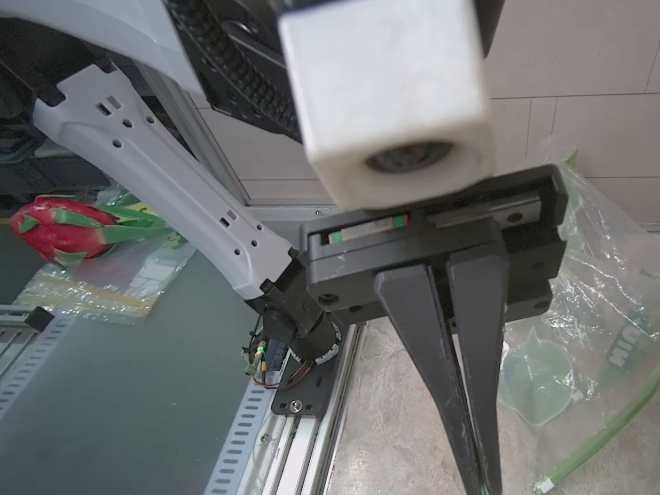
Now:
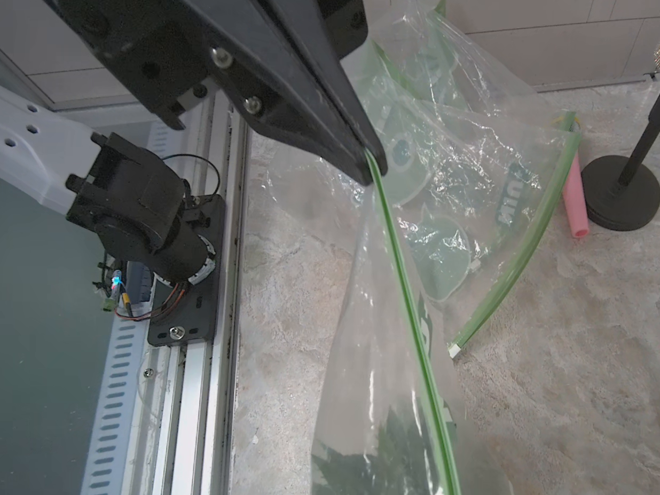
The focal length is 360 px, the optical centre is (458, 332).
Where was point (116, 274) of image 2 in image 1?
[261, 344]
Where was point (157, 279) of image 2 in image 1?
[291, 353]
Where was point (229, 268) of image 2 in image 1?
[348, 354]
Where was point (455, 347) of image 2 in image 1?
[548, 483]
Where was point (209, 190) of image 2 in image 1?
hidden
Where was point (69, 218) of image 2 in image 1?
[247, 301]
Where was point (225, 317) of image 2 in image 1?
[336, 398]
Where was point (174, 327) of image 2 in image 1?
[295, 400]
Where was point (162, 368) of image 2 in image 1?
[276, 435]
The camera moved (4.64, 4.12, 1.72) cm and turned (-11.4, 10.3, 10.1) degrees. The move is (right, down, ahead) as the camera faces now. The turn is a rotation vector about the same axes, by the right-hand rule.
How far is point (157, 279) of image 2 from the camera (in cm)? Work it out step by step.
Same point in image 1: (291, 353)
Lens distortion: small
Without the rotation = (291, 353) rotated by (11.4, -10.3, -10.1) degrees = (205, 318)
Disparity in x = 205 - 157 = 48 px
Pixels from centre = 205 - 458 = -253 px
Depth = (focal length × move right - pixels from centre × move ahead) / disparity = (360 × 4.64 - (-253) × 1.72) / 48 = (1670.4 - (-435.16)) / 48 = 2105.56 / 48 = 43.9 cm
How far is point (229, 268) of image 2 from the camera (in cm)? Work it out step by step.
Same point in image 1: (348, 354)
Lens distortion: small
Without the rotation = (348, 354) rotated by (11.4, -10.3, -10.1) degrees = (272, 308)
Disparity in x = 272 - 229 = 43 px
Pixels from centre = 272 - 458 = -186 px
Depth = (focal length × move right - pixels from centre × move ahead) / disparity = (360 × 4.64 - (-186) × 1.72) / 43 = (1670.4 - (-319.92)) / 43 = 1990.32 / 43 = 46.3 cm
